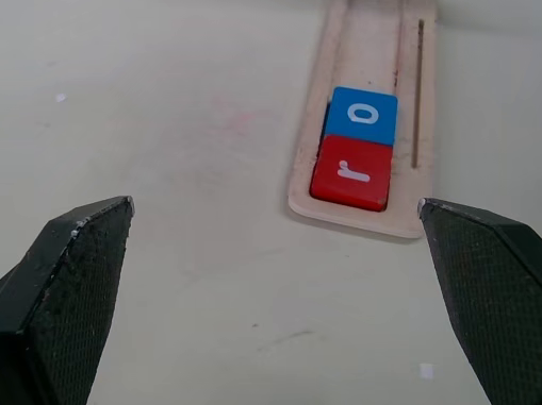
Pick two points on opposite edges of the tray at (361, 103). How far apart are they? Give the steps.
Real size ≈ 6.2 cm
Endpoints: (306, 93), (434, 117)
Size in pixels = √((434 − 306)² + (117 − 93)²) = 130 px
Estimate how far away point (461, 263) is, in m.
0.08
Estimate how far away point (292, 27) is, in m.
0.24
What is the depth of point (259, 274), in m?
0.16
